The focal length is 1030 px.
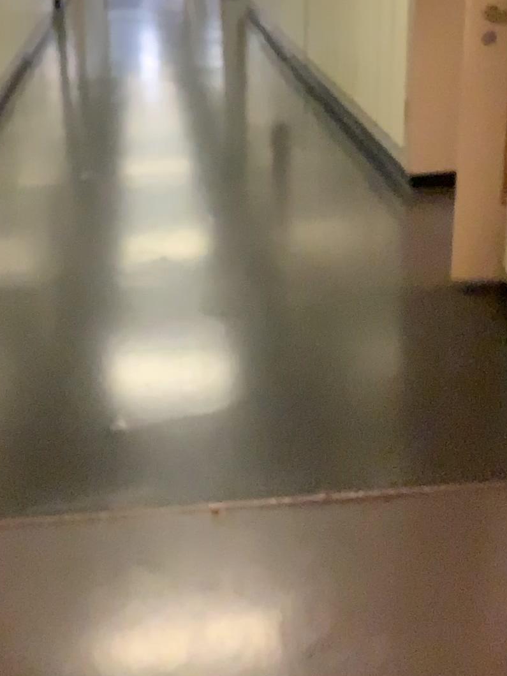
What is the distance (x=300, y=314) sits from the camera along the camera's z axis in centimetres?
376

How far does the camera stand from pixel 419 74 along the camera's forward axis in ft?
16.0

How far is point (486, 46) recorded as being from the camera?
12.3ft

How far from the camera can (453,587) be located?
7.69 ft

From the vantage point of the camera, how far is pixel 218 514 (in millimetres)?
2612

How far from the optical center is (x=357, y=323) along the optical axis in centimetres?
367

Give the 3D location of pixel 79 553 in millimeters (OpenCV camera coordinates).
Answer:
(-413, 510, 2474)

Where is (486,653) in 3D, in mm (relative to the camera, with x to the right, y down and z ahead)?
(465, 630, 2150)

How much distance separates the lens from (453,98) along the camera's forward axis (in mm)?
4739

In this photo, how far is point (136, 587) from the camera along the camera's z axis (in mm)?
2360

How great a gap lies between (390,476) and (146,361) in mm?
1001

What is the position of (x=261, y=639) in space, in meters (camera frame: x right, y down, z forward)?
(0.01, 0.62, 2.19)

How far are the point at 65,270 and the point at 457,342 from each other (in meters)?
1.62

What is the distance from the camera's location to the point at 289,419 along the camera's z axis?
3052 mm
